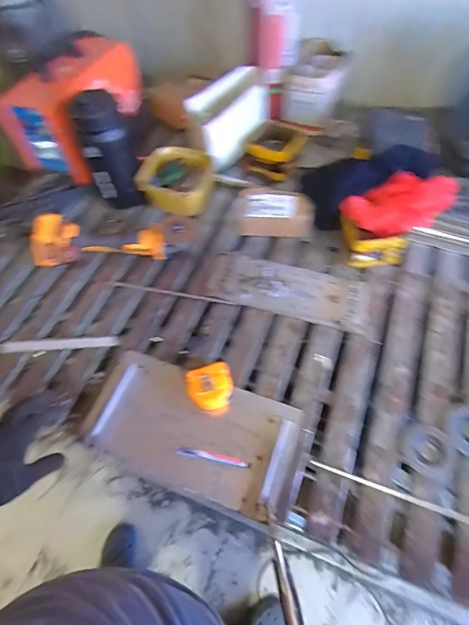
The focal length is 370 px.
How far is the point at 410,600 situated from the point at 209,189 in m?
1.42

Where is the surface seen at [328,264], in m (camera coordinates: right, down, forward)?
(0.226, -0.116, 0.889)

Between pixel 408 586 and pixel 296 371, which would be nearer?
pixel 296 371

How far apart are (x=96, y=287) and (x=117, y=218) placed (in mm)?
218

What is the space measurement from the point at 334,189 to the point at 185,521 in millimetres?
1239

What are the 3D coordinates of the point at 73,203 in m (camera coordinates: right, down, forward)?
(-0.447, -0.302, 1.022)

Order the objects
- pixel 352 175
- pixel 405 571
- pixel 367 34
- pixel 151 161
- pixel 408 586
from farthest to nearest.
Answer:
pixel 408 586
pixel 367 34
pixel 151 161
pixel 352 175
pixel 405 571

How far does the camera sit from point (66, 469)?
4.713 feet

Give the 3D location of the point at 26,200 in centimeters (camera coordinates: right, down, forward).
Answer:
(-57.5, -31.1, 102.0)

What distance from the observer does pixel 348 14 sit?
1014 mm

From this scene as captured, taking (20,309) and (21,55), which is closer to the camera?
(20,309)

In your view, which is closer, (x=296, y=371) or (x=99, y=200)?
(x=296, y=371)

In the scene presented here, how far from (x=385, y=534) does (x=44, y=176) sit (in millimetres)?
1214

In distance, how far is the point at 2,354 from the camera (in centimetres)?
79.5

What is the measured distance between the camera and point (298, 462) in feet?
2.12

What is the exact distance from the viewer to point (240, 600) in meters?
1.21

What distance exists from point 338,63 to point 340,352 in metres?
0.90

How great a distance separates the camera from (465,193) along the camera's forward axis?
872mm

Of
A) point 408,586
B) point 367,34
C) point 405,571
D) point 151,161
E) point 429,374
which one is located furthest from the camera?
point 408,586

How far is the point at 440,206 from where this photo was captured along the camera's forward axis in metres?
0.74

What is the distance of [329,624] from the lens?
1175 mm

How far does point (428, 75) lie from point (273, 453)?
1239 millimetres

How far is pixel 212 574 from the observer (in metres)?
1.26
